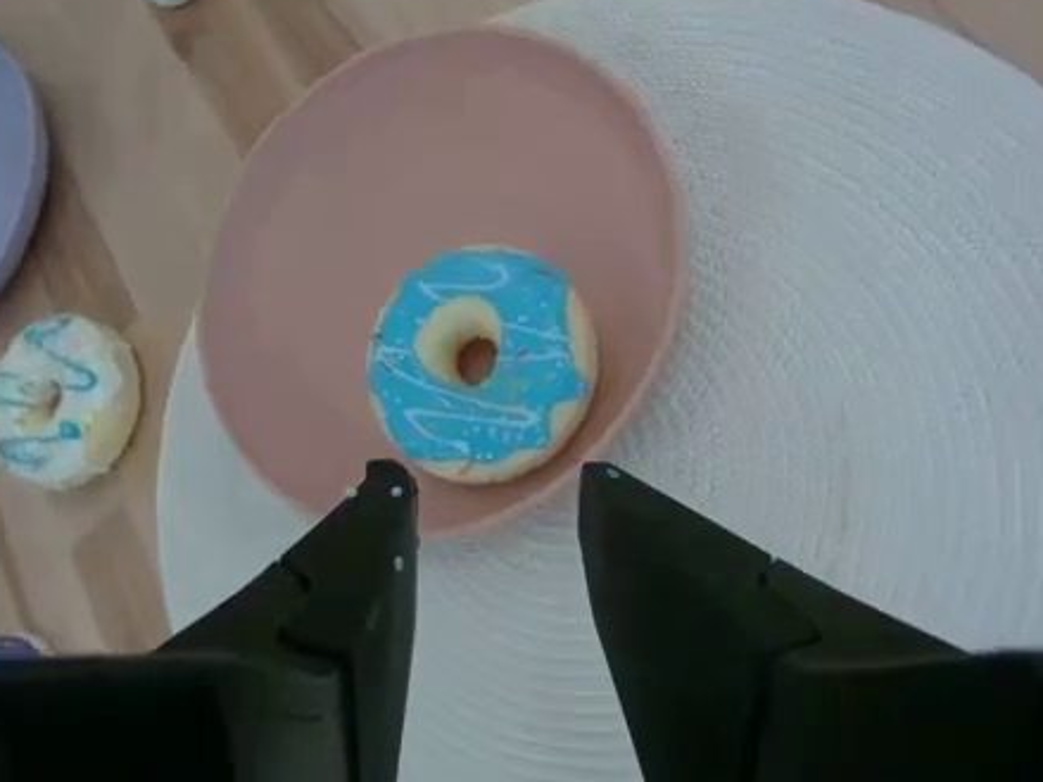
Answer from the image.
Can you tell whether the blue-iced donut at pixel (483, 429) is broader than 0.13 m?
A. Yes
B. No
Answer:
B.
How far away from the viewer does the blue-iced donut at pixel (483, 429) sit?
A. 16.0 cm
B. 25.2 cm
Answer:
B.
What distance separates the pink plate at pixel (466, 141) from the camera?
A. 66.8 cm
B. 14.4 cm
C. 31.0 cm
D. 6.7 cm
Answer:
C.
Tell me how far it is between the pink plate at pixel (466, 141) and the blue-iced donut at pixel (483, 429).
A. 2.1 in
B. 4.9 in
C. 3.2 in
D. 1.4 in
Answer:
B.
